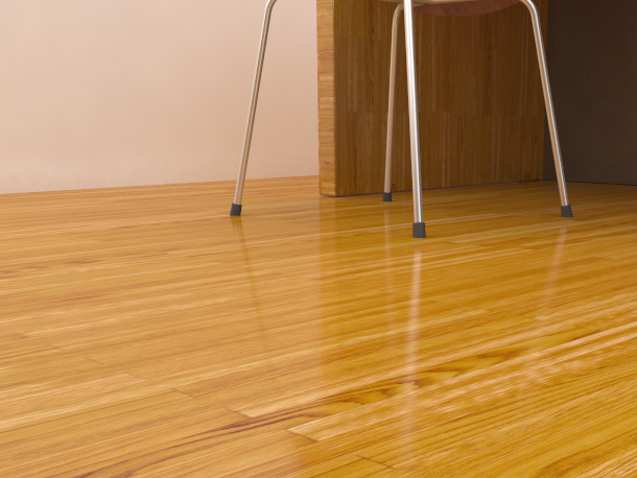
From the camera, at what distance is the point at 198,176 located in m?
2.36

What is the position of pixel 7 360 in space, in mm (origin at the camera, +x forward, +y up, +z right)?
(629, -82, -207)

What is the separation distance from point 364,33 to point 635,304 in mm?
1216

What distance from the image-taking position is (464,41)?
2101 millimetres

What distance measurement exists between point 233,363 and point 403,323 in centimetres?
17

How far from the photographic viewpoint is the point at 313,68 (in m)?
2.58

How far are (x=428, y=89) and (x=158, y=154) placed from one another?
2.23 feet

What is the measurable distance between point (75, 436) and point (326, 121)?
145cm

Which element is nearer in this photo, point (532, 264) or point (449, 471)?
point (449, 471)

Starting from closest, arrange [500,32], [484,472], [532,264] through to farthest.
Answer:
[484,472] → [532,264] → [500,32]

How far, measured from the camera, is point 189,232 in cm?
133

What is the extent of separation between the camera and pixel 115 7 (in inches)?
85.4

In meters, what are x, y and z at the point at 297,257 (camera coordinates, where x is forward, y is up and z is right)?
(1.08, -0.02, -0.02)

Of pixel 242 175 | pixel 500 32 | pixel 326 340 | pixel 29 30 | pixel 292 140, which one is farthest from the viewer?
pixel 292 140

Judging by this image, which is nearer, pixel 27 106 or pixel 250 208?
pixel 250 208

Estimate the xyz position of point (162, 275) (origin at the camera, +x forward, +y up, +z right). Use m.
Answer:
(0.97, -0.04, -0.16)

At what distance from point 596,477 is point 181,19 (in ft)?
6.68

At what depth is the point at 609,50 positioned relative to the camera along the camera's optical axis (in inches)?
86.0

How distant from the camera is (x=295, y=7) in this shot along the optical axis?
2.52m

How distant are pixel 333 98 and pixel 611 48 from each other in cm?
76

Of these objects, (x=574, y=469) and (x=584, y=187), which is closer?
(x=574, y=469)

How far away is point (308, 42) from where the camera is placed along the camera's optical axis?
2.56 m

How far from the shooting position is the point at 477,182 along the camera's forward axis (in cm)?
218
